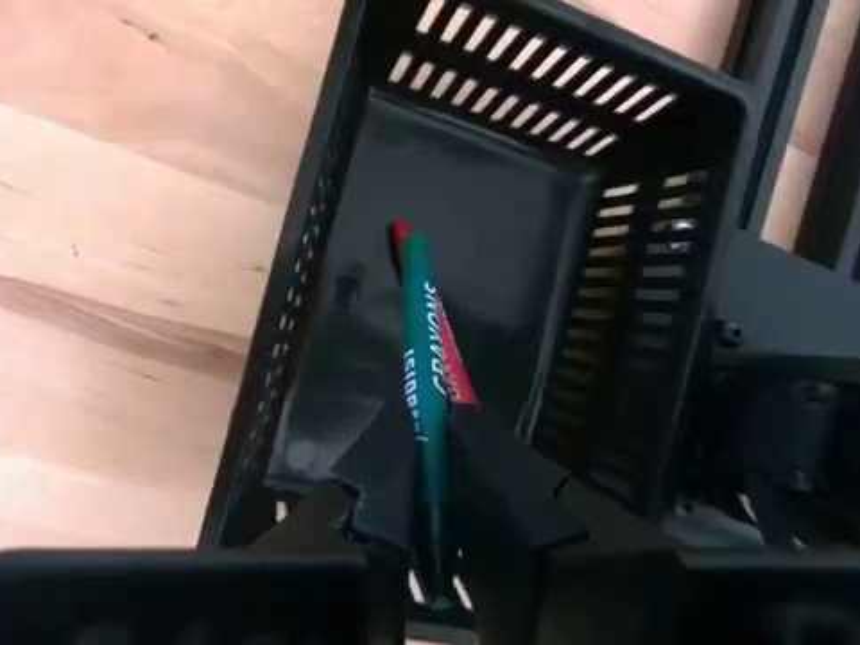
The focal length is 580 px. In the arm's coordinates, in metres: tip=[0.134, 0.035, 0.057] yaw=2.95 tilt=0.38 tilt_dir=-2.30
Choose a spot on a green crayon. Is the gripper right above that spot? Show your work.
Green crayon: at (425, 387)
Where the gripper would land: (367, 378)
Offset right in the picture: about -0.003 m
Offset up in the picture: about 0.007 m
Picture right, in the arm's axes = (cos(yaw), sin(yaw)) = (cos(2.95), sin(2.95)) = (-0.982, 0.190)
Picture up, in the arm's axes = (-sin(yaw), cos(yaw)) = (-0.190, -0.982)
Move = offset right * picture right + offset up * picture up = -0.003 * (-0.982, 0.190) + 0.007 * (-0.190, -0.982) = (0.002, -0.007) m
New position = tip + move = (0.134, 0.035) + (0.002, -0.007) = (0.136, 0.028) m
Length of the move = sqrt(0.002^2 + (-0.007)^2) = 0.007 m
Lined up (within 0.02 m)? 0.007 < 0.02, so yes
